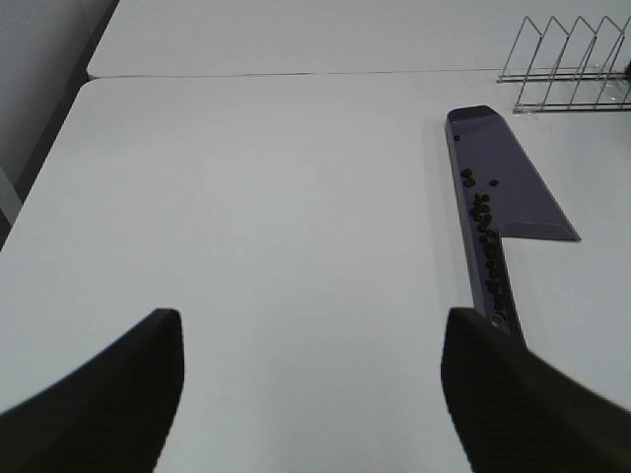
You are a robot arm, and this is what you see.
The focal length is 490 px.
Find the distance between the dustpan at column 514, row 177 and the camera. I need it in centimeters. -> 51.5 centimeters
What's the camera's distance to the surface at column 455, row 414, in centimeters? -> 11.3 centimeters
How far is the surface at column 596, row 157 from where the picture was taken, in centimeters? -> 55.2 centimeters
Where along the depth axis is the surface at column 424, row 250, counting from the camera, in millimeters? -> 453 millimeters
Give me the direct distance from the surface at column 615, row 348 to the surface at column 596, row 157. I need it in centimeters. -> 25.2 centimeters
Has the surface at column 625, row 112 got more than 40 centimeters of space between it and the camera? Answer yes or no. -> Yes
